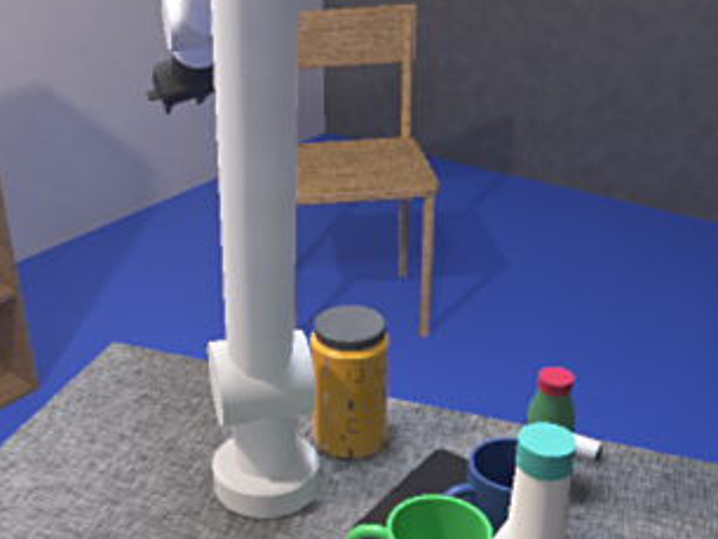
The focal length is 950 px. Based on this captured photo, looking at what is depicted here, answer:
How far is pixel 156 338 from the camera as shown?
2745 mm

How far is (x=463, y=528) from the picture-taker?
81.2 cm

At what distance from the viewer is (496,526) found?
0.825m

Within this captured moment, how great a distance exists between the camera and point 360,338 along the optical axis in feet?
3.056

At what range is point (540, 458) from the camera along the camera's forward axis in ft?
1.722

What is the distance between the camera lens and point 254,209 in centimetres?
74.4

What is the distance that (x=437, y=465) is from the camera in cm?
97.8

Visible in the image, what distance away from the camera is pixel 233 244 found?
77.2 centimetres

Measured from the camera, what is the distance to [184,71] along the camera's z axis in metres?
1.141
